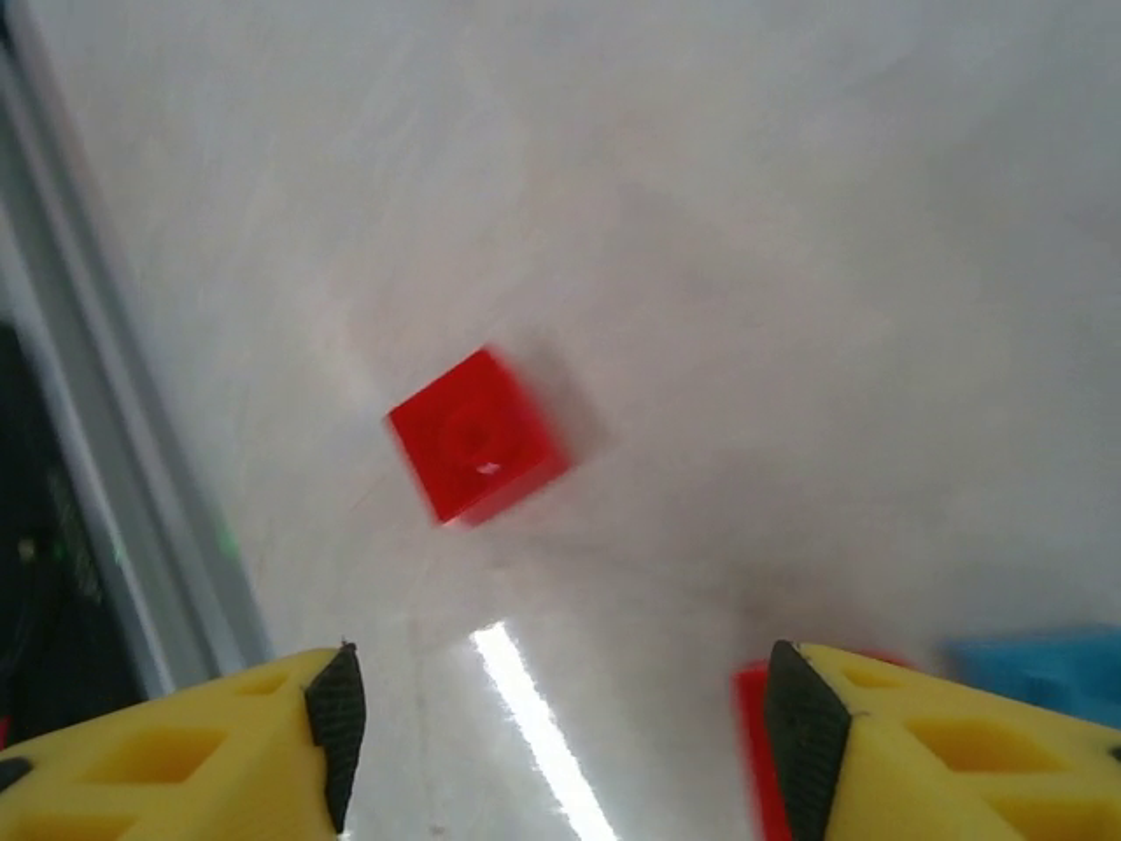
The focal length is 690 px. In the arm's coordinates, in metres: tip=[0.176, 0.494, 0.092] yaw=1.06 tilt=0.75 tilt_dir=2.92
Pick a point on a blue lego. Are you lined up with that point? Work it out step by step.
Blue lego: pixel (1064, 670)
Spot straight below the gripper: (645, 648)
Offset right in the picture ≈ 0.078 m
Offset up in the picture ≈ -0.002 m
Picture right, in the arm's axes = (cos(yaw), sin(yaw)) = (cos(1.06), sin(1.06)) = (0.489, 0.872)
Picture up, in the arm's axes = (-sin(yaw), cos(yaw)) = (-0.872, 0.489)
Move = offset right · picture right + offset up · picture up = 0.078 · (0.489, 0.872) + (-0.002) · (-0.872, 0.489) = (0.040, 0.067) m
Goal = tip + move = (0.176, 0.494) + (0.040, 0.067) = (0.216, 0.561) m
Distance to move = √(0.040² + 0.067²) = 0.078 m
Lined up (within 0.02 m)? 0.078 ≥ 0.02, so no
